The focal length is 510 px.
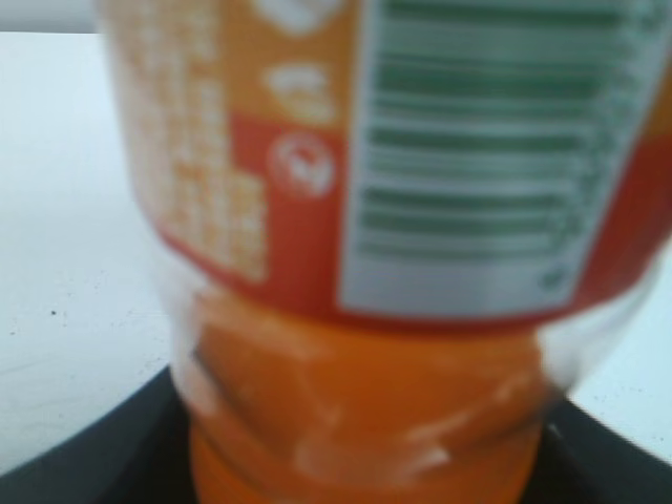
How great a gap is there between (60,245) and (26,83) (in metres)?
0.13

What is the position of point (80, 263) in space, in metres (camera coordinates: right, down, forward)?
(-0.092, 0.010, 0.187)

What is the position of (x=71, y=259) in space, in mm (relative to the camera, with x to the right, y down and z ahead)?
(-95, 9, 188)

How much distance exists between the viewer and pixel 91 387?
14.4 cm

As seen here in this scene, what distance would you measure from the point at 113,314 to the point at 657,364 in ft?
0.56

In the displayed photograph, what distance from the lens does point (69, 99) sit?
0.27 meters

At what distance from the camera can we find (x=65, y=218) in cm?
20.7

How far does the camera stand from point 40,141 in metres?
0.25

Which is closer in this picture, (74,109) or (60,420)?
(60,420)

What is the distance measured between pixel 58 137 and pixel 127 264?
4.16 inches

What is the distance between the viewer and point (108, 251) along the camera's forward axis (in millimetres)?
193

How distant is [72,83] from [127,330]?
0.575 feet

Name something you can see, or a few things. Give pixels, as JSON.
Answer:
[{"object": "bottle", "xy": [398, 261]}]

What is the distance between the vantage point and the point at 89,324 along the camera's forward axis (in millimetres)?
163

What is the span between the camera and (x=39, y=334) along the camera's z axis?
0.16 metres

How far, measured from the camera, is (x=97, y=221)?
207mm
